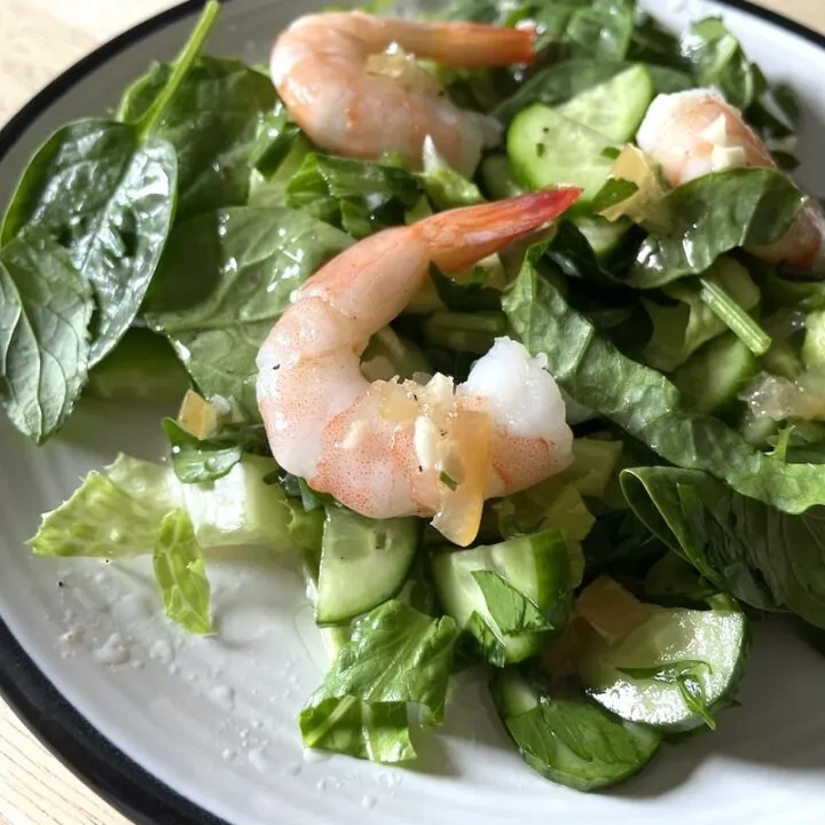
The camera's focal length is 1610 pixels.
the pink shrimp at <409, 416> est. width - 0.049 m.
true length of the shrimp tail at <490, 226> - 0.028 m.
width of the shrimp tail at <490, 226> - 0.008 m.
deeper object, the cucumber slice at <570, 735> vs the lettuce leaf at <716, 224> - The lettuce leaf.
